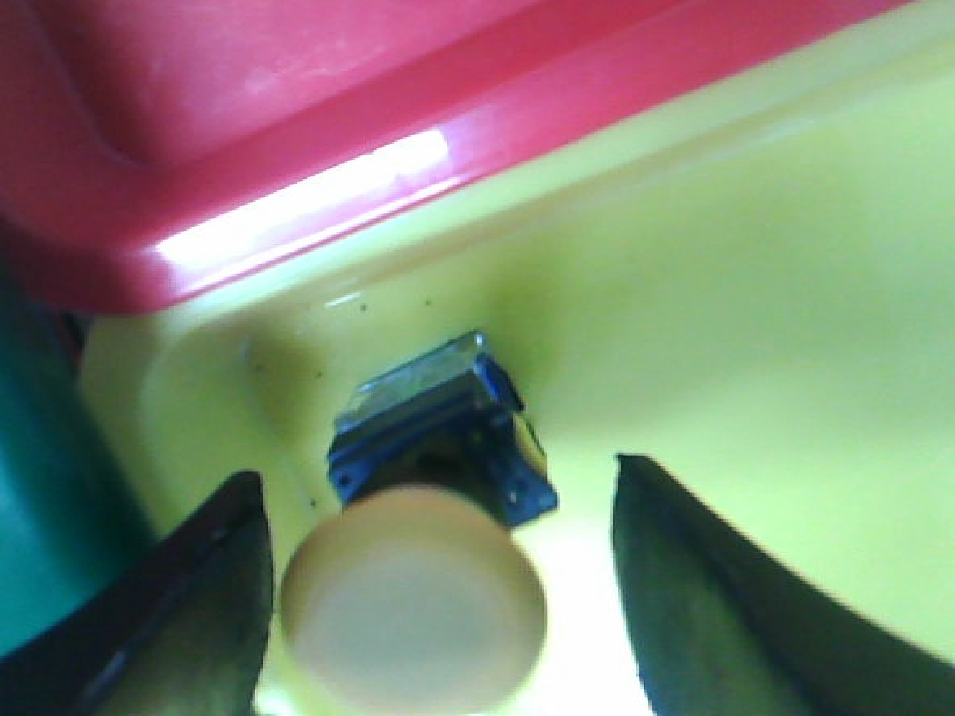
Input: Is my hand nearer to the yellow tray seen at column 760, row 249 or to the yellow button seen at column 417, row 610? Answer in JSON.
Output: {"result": "yellow button"}
